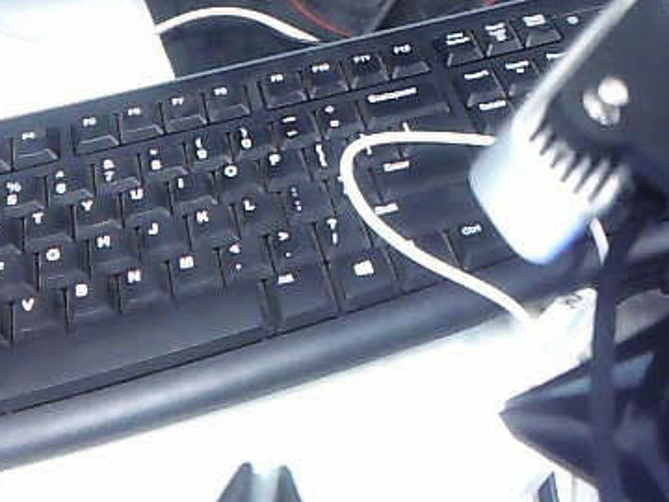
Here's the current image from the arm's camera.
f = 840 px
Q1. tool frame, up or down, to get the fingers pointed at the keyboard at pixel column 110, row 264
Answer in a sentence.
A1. The gripper should go down.

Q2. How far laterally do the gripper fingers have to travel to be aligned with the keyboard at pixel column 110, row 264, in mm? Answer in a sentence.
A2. That's 80 mm to the left.

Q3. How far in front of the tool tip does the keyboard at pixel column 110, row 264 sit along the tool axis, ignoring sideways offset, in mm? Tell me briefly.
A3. Looks like 186 mm.

